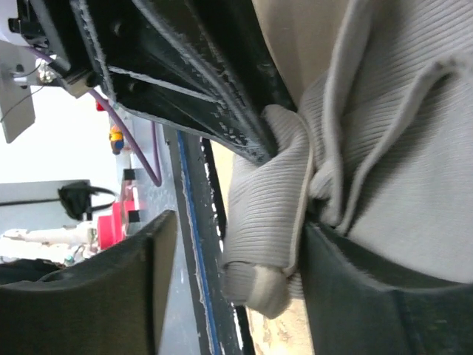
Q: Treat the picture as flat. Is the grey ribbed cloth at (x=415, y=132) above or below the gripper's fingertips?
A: above
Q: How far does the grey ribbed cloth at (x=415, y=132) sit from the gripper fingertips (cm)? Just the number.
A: 8
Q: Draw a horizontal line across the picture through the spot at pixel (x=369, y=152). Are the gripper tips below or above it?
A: below
